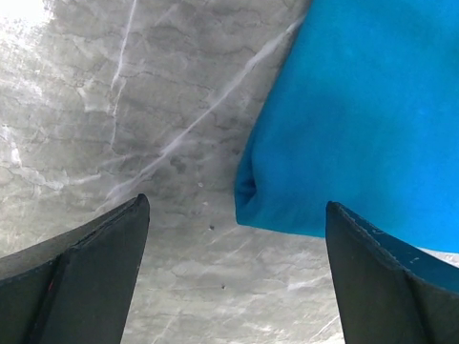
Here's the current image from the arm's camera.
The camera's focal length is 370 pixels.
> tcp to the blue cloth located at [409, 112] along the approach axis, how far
3.8 cm.
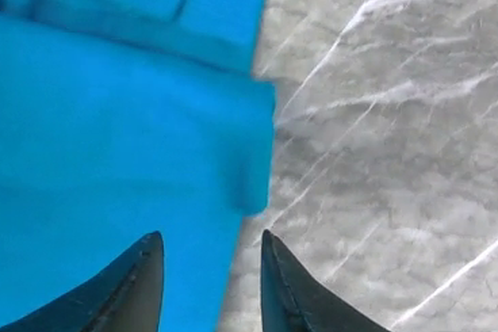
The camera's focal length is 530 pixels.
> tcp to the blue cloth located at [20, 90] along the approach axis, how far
5.7 cm.
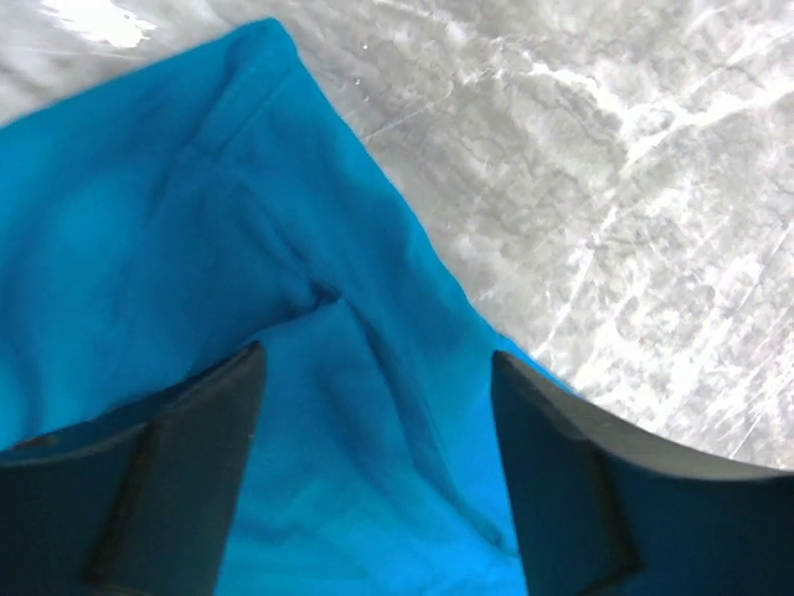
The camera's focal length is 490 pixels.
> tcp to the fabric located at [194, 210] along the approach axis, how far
2.8 cm.
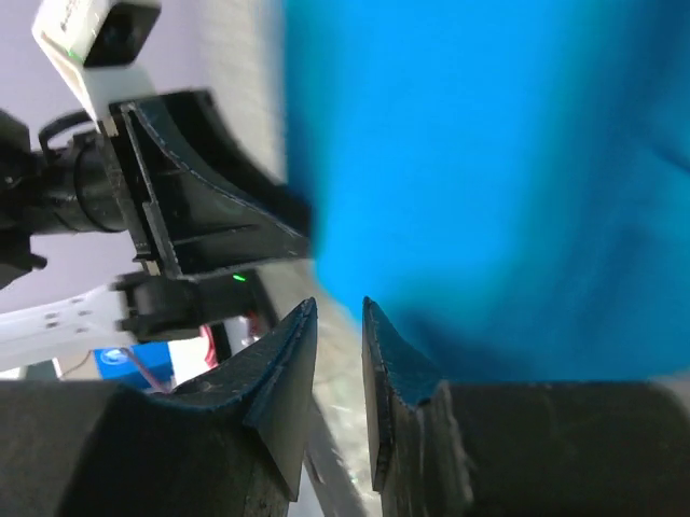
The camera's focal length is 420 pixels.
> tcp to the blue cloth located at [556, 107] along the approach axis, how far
2.2 cm.
